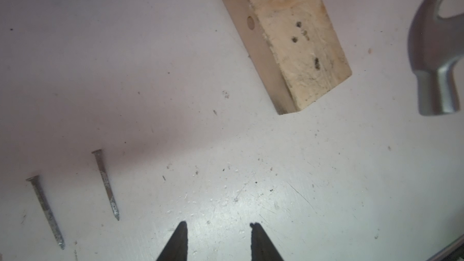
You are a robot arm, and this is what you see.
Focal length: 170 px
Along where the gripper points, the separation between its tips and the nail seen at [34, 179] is 2.2 in.
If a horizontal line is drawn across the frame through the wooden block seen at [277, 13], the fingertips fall below it.
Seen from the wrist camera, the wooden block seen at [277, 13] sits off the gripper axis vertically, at 4.4 in up.
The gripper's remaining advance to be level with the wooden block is 5.5 in.
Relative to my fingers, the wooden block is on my right.
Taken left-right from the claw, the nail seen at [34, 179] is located 6.4 in to the left.
